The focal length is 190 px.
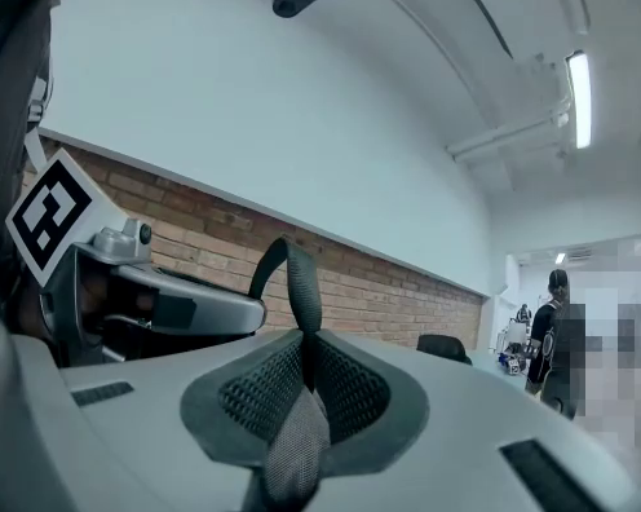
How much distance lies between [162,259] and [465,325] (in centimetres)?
287.3

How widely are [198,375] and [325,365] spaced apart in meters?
0.06

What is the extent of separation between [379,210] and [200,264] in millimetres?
873

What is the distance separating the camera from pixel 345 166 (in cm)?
88.4

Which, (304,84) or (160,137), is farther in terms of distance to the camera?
(304,84)

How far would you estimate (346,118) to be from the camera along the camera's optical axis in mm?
913

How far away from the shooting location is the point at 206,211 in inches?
26.32

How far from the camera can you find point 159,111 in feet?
1.44

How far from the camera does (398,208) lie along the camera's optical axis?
109.9cm

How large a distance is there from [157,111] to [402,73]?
1.96m

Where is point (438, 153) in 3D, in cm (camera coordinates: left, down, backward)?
(-114.8, -96.0, -157.2)

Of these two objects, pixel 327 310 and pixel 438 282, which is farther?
pixel 438 282

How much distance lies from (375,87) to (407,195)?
33.20 inches

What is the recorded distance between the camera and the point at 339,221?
0.84m

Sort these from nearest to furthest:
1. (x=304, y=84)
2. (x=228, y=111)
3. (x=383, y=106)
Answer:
(x=228, y=111) < (x=304, y=84) < (x=383, y=106)

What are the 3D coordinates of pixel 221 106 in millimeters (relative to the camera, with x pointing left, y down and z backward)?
(370, -555, -561)

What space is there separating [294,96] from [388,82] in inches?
42.38

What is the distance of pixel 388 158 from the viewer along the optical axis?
108.9 centimetres

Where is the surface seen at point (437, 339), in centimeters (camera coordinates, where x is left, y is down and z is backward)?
(-71.1, 51.8, -107.0)

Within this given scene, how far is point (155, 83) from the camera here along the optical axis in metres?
0.41

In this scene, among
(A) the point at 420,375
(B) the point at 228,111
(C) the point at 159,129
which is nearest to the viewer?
(A) the point at 420,375

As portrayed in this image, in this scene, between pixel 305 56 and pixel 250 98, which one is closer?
pixel 250 98

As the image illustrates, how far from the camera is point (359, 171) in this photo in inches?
36.86
